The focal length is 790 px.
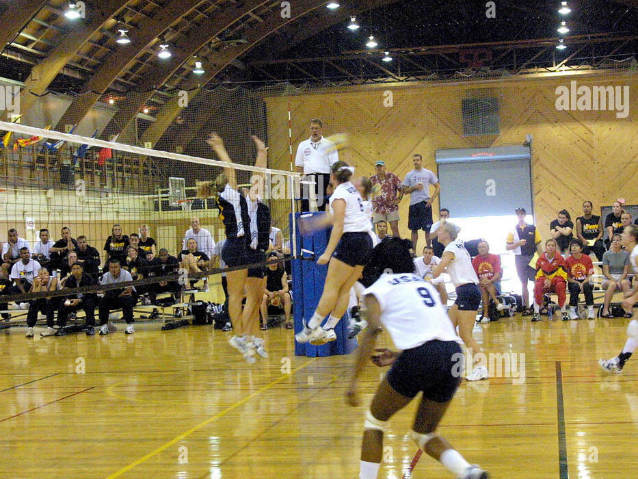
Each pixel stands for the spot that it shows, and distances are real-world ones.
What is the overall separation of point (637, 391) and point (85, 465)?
5179 millimetres

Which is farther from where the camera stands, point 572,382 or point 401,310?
point 572,382

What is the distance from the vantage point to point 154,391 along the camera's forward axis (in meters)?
8.55

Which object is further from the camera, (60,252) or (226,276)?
(60,252)

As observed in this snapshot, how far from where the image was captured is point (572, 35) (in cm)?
2626

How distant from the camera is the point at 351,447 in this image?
232 inches

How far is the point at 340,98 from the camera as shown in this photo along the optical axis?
1031 inches

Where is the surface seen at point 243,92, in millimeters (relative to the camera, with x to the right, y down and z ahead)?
(-1937, -3743, 20071)

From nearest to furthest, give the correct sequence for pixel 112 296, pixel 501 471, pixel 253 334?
pixel 501 471 < pixel 253 334 < pixel 112 296

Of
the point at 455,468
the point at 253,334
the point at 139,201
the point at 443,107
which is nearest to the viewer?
the point at 455,468

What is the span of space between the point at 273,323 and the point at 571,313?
5.35 meters

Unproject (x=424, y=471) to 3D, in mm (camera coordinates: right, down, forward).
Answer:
(684, 1498, 5203)

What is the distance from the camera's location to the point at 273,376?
9191mm

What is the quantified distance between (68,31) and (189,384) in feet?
54.4

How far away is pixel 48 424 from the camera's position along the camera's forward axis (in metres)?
7.10

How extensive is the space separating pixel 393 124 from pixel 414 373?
73.5 ft

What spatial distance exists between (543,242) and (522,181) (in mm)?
2053

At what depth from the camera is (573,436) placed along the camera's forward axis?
6.02m

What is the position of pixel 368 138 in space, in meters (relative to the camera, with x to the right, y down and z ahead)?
(1.64, -3.32, 26.08)

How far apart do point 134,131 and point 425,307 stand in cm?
1992

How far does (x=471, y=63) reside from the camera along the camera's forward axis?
2658cm

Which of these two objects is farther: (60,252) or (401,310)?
(60,252)

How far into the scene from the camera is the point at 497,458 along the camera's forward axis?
5467 mm
